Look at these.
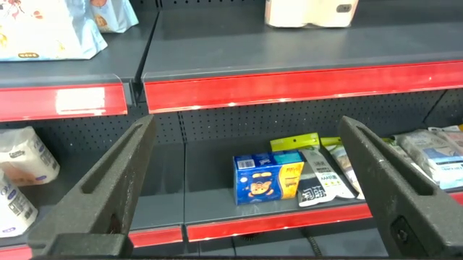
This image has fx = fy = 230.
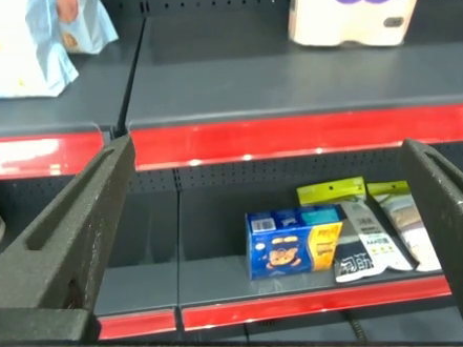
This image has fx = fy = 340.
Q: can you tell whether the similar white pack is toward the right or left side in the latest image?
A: right
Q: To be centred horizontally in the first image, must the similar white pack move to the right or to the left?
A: right
